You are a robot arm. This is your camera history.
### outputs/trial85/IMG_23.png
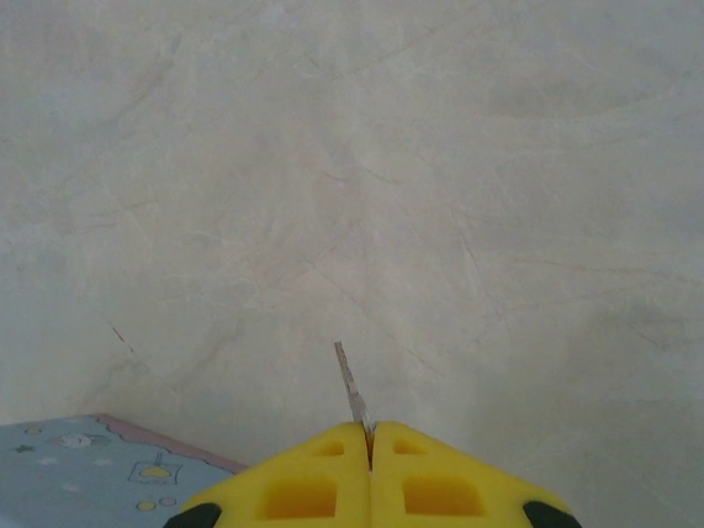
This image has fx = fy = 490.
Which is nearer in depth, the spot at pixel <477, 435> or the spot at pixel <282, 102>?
the spot at pixel <477, 435>

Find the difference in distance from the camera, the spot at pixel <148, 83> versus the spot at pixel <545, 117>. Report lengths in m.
0.090 m

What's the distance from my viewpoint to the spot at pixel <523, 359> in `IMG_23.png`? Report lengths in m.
0.134 m

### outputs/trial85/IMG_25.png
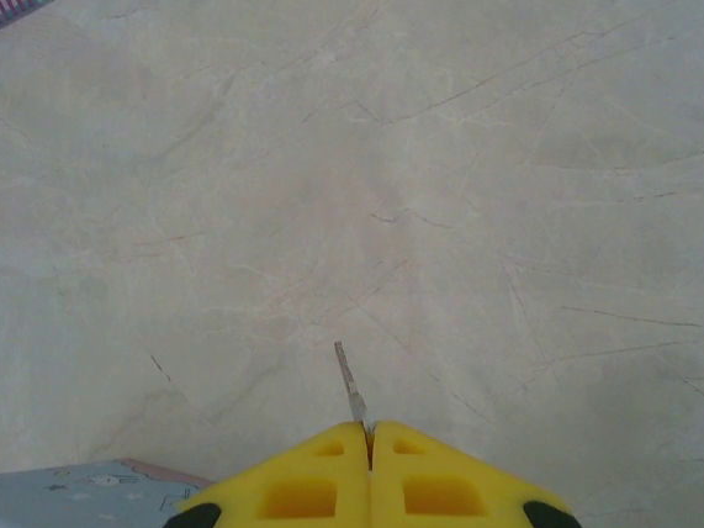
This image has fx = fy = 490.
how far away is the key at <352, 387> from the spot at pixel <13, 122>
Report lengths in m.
0.330 m

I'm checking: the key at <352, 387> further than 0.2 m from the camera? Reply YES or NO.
NO

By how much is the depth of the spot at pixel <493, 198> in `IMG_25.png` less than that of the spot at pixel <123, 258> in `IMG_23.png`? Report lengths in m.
0.062 m

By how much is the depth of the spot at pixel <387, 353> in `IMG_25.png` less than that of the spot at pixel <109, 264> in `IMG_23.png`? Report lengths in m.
0.061 m

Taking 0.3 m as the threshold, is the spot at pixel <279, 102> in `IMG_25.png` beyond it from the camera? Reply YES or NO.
NO

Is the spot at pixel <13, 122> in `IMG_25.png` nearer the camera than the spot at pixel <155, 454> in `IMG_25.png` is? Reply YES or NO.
NO

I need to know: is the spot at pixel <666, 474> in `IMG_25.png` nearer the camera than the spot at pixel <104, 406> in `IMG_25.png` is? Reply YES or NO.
YES

